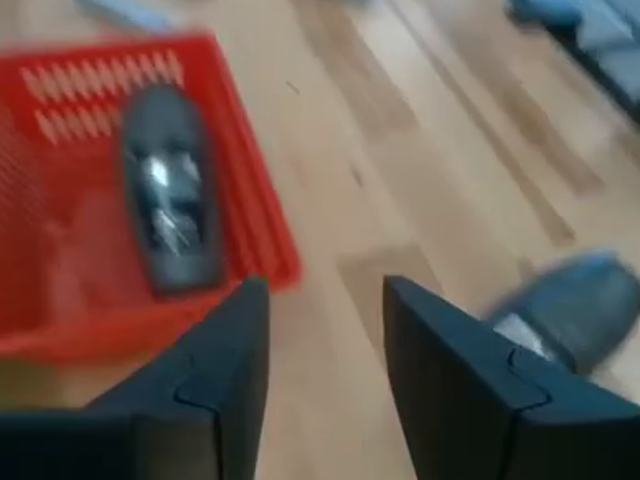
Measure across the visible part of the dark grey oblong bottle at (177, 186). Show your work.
True size ≈ 4.1 cm
Edge pixels: (125, 196), (214, 180)
Size in pixels = √((214 − 125)² + (196 − 180)²) = 90 px
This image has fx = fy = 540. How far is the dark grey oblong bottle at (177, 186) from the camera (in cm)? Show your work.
Depth = focal length × true size / size in pixels = 540 × 4.1 / 90 = 24.6 cm
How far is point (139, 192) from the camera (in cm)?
24.2
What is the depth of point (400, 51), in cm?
37.5
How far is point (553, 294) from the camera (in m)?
0.222
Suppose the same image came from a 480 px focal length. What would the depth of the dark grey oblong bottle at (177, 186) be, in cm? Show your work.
Depth = focal length × true size / size in pixels = 480 × 4.1 / 90 = 21.9 cm
